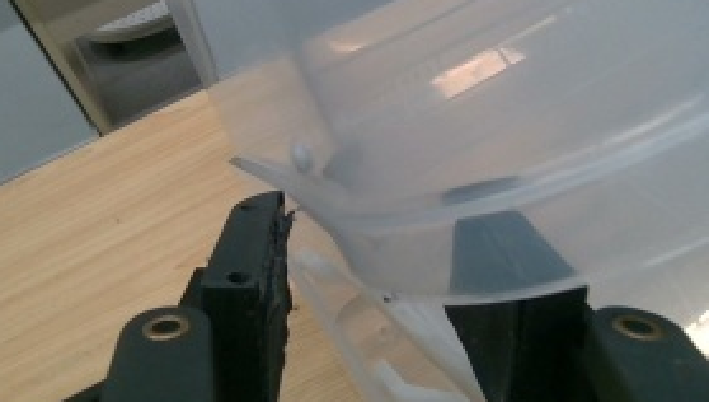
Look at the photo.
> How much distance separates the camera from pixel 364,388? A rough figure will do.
0.27 metres
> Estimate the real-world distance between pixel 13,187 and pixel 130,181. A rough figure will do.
0.11 metres
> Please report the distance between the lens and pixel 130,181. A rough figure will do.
0.41 metres
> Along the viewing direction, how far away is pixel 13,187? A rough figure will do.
0.43 metres
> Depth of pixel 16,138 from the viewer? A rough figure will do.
1.29 metres
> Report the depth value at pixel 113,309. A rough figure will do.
0.33 metres
